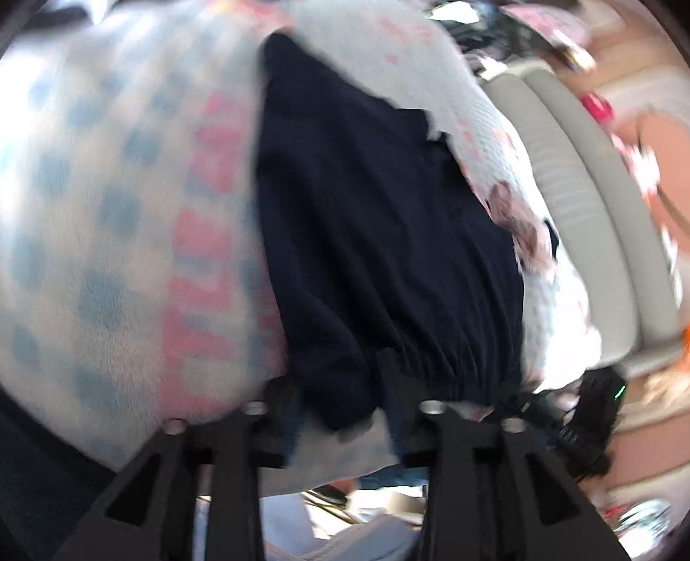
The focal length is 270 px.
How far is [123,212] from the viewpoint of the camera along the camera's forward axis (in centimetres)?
6.6

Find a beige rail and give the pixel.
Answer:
[583, 203]

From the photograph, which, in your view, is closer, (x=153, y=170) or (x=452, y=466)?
(x=452, y=466)

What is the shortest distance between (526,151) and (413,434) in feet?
3.794

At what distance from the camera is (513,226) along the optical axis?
1.130ft

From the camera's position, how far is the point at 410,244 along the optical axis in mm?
160

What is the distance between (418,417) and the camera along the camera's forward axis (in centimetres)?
7.1

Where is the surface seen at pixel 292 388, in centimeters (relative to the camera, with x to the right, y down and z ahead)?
(-1.8, 3.7, 8.8)

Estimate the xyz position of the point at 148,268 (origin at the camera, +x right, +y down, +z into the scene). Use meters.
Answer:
(-0.061, -0.004, 0.070)

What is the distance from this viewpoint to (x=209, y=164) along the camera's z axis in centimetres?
9.6

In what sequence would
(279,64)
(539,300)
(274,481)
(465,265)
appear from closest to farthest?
(274,481) → (279,64) → (465,265) → (539,300)

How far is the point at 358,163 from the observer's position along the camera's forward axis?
154 millimetres

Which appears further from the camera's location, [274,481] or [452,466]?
[274,481]

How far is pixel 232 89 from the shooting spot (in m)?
0.115

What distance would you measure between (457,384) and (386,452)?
0.067 metres

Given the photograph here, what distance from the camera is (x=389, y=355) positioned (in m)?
0.105

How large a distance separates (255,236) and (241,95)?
0.089m

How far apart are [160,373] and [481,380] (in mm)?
215
